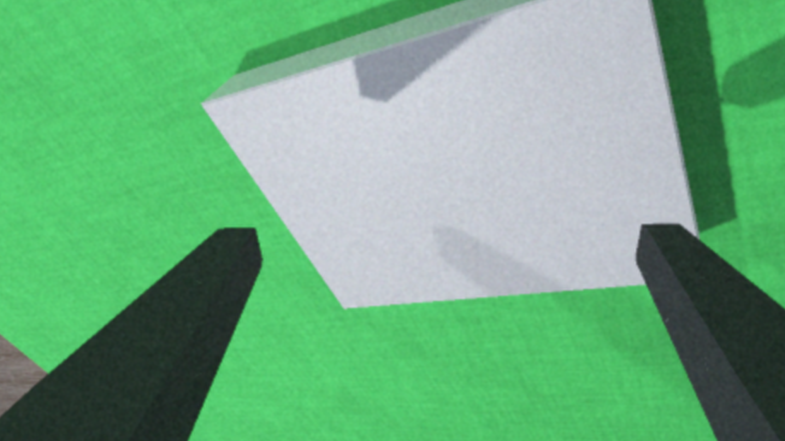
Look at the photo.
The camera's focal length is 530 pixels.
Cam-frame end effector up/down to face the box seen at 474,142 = up
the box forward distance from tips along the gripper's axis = 3.3 centimeters
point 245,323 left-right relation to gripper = left
